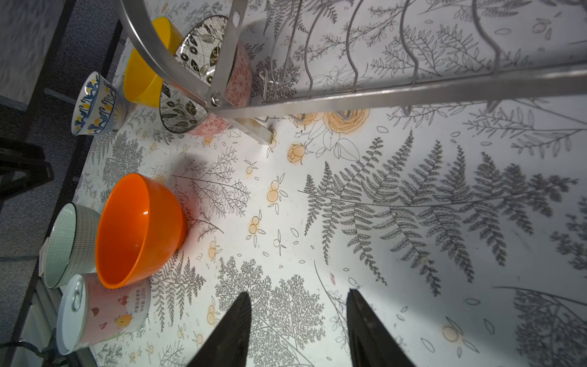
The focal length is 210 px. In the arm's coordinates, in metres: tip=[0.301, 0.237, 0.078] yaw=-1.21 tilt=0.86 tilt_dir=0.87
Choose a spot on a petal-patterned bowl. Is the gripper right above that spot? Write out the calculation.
Petal-patterned bowl: at (186, 116)
Where the gripper would land: (342, 281)
Error right in the picture: about -0.167 m
Error up in the picture: about 0.156 m
Picture right, in the arm's axes = (cos(yaw), sin(yaw)) = (cos(-1.21), sin(-1.21)) = (0.353, -0.936)
Picture up, in the arm's axes = (-sin(yaw), cos(yaw)) = (0.936, 0.353)
Move = error right * picture right + error up * picture up = -0.167 * (0.353, -0.936) + 0.156 * (0.936, 0.353) = (0.087, 0.211) m
Goal = tip + move = (0.301, 0.237) + (0.087, 0.211) = (0.388, 0.448) m
Length of the move = sqrt(0.087^2 + 0.211^2) = 0.228 m
Lined up (within 0.02 m)? 0.228 >= 0.02, so no
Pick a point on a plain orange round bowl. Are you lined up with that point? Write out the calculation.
Plain orange round bowl: at (129, 247)
Where the gripper would land: (342, 281)
Error right in the picture: about -0.252 m
Error up in the picture: about 0.017 m
Picture right, in the arm's axes = (cos(yaw), sin(yaw)) = (cos(-1.21), sin(-1.21)) = (0.353, -0.936)
Picture up, in the arm's axes = (-sin(yaw), cos(yaw)) = (0.936, 0.353)
Move = error right * picture right + error up * picture up = -0.252 * (0.353, -0.936) + 0.017 * (0.936, 0.353) = (-0.073, 0.242) m
Goal = tip + move = (0.301, 0.237) + (-0.073, 0.242) = (0.228, 0.479) m
Length of the move = sqrt((-0.073)^2 + 0.242^2) = 0.253 m
Lined up (within 0.02 m)? 0.253 >= 0.02, so no
